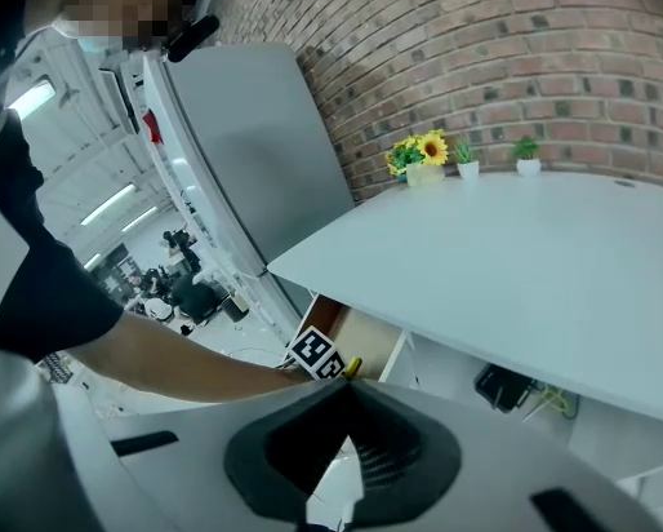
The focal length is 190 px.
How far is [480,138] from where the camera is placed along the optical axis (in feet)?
1.393

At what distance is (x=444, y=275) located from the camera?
0.648 ft

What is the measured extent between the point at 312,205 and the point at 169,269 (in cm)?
452.6

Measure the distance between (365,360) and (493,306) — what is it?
0.366 m

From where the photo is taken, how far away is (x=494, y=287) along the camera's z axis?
0.496 ft

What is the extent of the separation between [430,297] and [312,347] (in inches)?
8.39

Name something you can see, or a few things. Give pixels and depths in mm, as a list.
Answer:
- drawer (369, 340): 462 mm

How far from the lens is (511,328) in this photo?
11.1cm

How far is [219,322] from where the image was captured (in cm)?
211.4

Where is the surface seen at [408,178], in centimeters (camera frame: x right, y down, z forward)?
(23.6, -27.8, 56.5)

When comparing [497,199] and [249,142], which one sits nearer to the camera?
[497,199]

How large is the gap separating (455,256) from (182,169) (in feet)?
2.727

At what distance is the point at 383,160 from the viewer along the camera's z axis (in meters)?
0.711

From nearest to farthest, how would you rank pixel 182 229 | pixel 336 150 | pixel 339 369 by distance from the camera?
pixel 339 369 → pixel 336 150 → pixel 182 229

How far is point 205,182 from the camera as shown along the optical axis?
0.504 meters

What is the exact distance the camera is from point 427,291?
0.623 ft

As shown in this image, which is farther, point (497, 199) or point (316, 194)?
point (316, 194)

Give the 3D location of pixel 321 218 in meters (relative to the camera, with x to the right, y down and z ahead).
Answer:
(-0.039, -0.188, 0.772)
